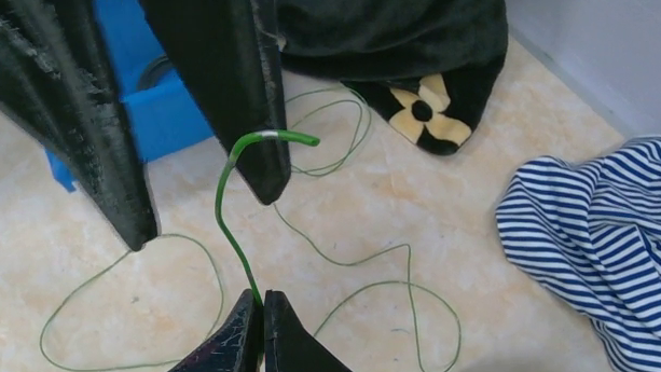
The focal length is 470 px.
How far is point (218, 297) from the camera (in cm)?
46.0
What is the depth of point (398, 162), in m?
0.508
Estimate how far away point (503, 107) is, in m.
0.530
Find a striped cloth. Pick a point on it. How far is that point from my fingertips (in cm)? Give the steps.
Where the fingertips would meet: at (266, 298), depth ≈ 14.9 cm
Striped cloth: at (616, 222), depth ≈ 43.6 cm
Ahead = object depth - fingertip depth = 43.6 - 14.9 = 28.7 cm
Right of the fingertips ≈ 32.3 cm
Down from the fingertips ≈ -3.1 cm
Distance = √(ahead² + right² + down²) = √(28.7² + 32.3² + (-3.1)²) = 43.3 cm
